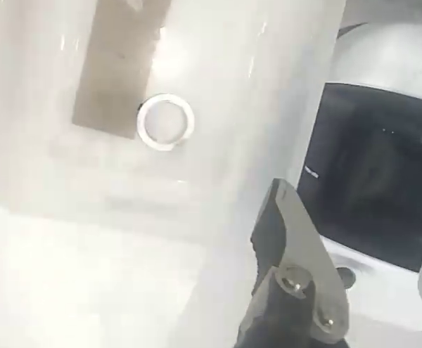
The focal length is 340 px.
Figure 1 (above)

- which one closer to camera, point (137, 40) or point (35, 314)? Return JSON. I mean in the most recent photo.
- {"estimate": "point (137, 40)"}
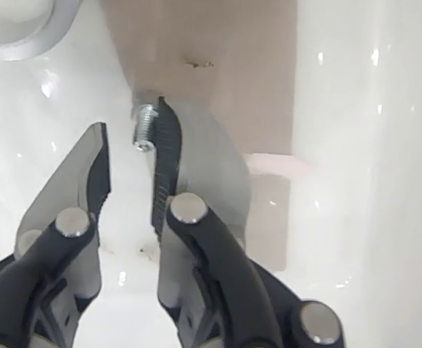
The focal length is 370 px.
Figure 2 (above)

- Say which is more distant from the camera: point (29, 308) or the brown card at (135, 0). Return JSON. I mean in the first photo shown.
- {"estimate": "point (29, 308)"}
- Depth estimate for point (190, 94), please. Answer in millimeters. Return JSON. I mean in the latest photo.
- {"estimate_mm": 134}
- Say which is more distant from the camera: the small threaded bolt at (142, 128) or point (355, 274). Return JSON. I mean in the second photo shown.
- {"estimate": "point (355, 274)"}
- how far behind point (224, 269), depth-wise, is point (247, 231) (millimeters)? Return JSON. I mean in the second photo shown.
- {"estimate_mm": 122}
